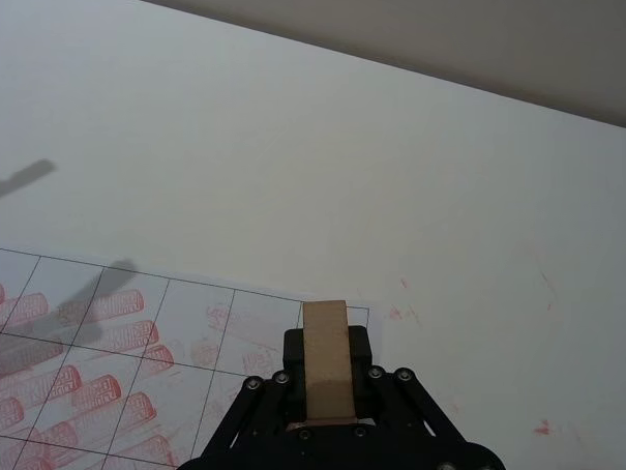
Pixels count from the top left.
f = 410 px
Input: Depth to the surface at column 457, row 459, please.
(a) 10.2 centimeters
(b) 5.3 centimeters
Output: a
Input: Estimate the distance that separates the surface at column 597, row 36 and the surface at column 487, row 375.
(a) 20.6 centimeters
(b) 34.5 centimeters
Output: a
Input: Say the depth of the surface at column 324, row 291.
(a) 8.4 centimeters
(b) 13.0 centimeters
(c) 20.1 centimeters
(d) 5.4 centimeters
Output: c
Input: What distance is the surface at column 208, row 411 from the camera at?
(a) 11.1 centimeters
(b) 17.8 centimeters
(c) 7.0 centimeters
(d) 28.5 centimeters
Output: b
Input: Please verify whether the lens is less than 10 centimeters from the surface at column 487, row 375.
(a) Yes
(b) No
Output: b
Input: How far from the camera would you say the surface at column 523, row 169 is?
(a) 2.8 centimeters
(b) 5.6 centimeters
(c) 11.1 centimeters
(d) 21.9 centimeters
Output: d
